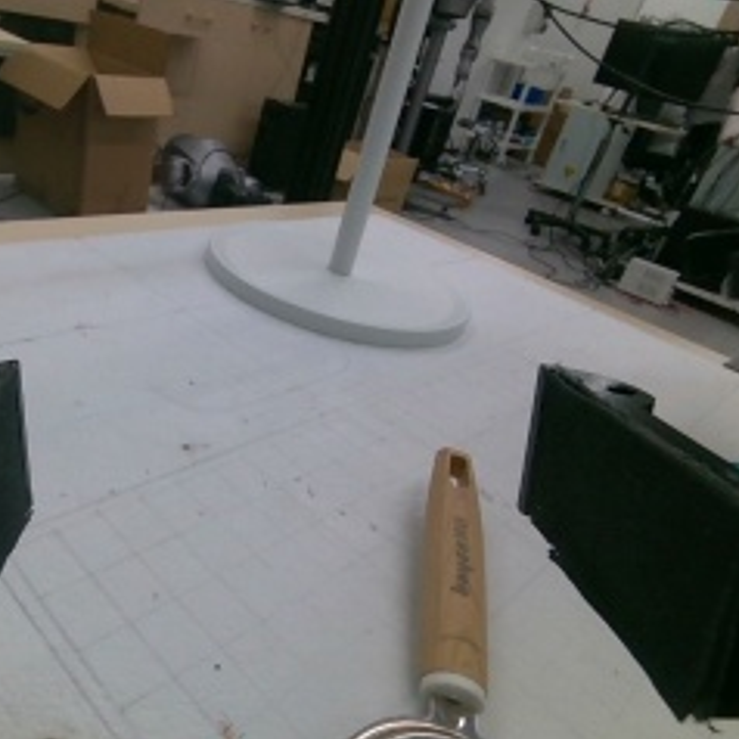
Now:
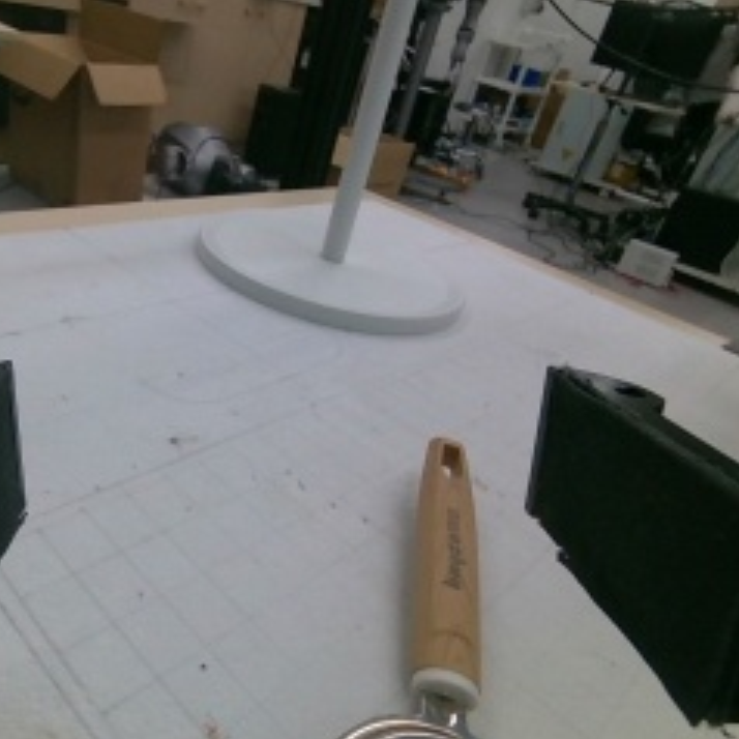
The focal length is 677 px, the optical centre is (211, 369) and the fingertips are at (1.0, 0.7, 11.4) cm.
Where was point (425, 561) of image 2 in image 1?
[433, 568]
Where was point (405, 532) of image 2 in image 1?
[413, 540]
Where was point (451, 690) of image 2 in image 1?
[459, 694]
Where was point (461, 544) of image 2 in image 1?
[468, 553]
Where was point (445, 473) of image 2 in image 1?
[452, 483]
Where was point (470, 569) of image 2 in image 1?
[477, 577]
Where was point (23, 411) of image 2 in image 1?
[31, 411]
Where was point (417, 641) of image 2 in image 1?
[426, 645]
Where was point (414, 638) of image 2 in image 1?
[423, 642]
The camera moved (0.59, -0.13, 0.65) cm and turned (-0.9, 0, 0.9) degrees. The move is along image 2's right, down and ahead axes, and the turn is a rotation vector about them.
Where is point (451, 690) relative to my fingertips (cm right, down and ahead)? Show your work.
Match in image 1: (459, 694)
Lens distortion: small, but the shift is too small to rely on once the turn is undone
Depth by eye ≈ 20.3 cm
Right of the camera = (x − centre x) × depth ÷ focal length = (451 − 211) × 20.3 ÷ 677 = 7.2 cm
Down from the camera = (y − centre y) × depth ÷ focal length = (690 − 369) × 20.3 ÷ 677 = 9.6 cm
Offset = (right, down, depth) − fingertips = (7.2, 9.6, 20.3) − (1.0, 0.7, 11.4) = (6.2, 8.9, 8.9) cm
Between the fingers? no
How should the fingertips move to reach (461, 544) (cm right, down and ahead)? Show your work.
Match in image 1: (468, 553)
Lens distortion: small
Without the rotation = (468, 553) rotated by (0.9, 0, -0.9) degrees = (470, 538)
Shift in x = 470 − 461 = 9 px, too small to triangulate
Depth by eye ≈ 24.4 cm
Right of the camera = (x − centre x) × depth ÷ focal length = (461 − 211) × 24.4 ÷ 677 = 9.0 cm
Down from the camera = (y − centre y) × depth ÷ focal length = (544 − 369) × 24.4 ÷ 677 = 6.3 cm
Offset = (right, down, depth) − fingertips = (9.0, 6.3, 24.4) − (1.0, 0.7, 11.4) = (8.0, 5.6, 13.0) cm
Between the fingers? no
